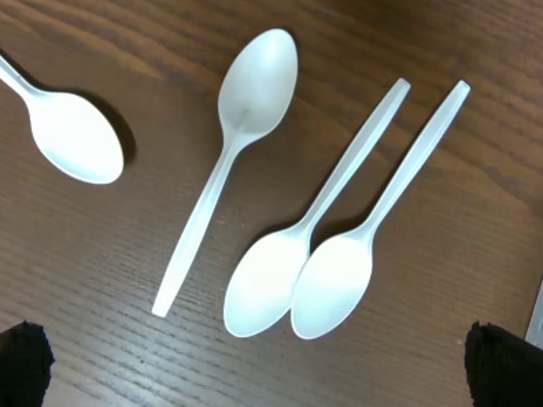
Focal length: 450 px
> Fingertips to the white spoon located at 336,273, what's the distance? Roughly is fine.
approx 0.15 m
